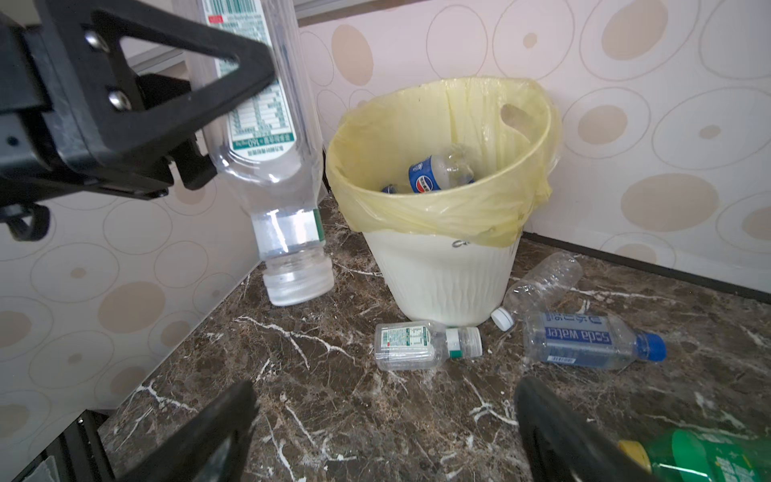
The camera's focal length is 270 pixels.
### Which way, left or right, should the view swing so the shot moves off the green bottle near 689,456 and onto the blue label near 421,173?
left

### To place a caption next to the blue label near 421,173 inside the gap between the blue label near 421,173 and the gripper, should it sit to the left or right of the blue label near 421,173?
left

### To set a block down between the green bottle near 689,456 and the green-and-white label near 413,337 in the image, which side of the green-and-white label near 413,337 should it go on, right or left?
right

